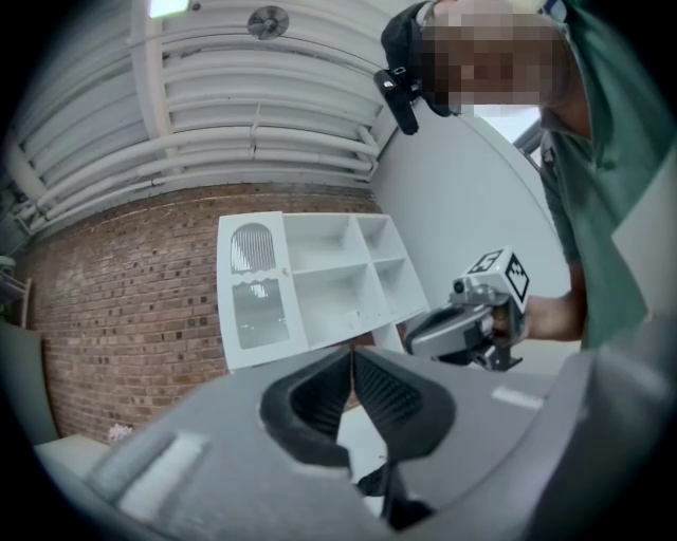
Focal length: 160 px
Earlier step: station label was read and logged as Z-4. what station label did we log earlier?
The station label was logged as Z-4.
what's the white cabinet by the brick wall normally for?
Storing or displaying things.
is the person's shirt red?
No, it's green.
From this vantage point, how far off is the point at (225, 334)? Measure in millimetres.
approximately 465 mm
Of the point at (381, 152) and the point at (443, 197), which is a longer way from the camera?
the point at (381, 152)
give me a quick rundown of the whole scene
A gripper's dark jaws are in the foreground, with a white shelf cabinet and a brick wall behind them. A person in a green top stands on the right holding another gripper device with marker patterns on it. Overhead there's a white ceiling with pipes and a fan-like fixture.
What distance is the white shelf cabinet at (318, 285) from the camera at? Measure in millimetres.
approximately 918 mm
